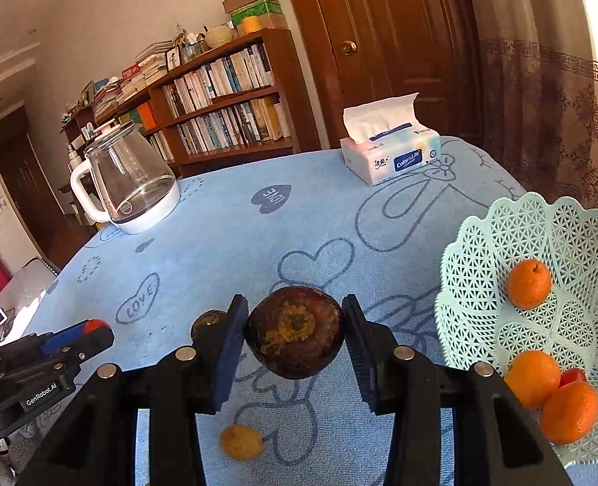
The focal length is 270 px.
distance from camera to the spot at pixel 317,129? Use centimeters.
Around 130.4 centimeters
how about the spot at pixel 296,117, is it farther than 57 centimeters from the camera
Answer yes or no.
Yes
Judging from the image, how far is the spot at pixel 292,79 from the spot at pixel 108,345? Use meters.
Around 1.223 meters
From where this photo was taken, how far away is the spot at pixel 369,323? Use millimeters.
Around 98 millimeters
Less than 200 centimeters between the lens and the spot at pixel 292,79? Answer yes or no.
Yes
